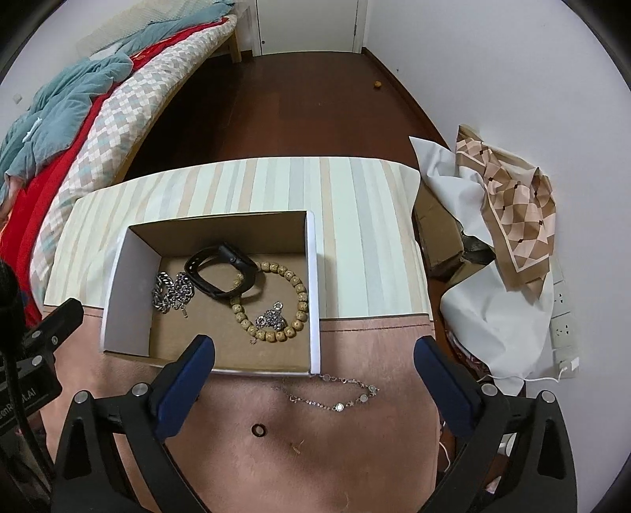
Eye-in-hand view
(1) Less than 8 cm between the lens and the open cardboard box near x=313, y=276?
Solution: No
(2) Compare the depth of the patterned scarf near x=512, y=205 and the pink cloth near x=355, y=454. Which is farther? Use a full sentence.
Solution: Out of the patterned scarf near x=512, y=205 and the pink cloth near x=355, y=454, the one further from the camera is the patterned scarf.
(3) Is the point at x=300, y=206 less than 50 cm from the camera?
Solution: Yes
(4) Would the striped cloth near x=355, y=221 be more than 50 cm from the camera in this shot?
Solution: No
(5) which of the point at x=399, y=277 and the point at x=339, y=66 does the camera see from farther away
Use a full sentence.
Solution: Depth comparison of the point at x=399, y=277 and the point at x=339, y=66: the farther is the point at x=339, y=66.
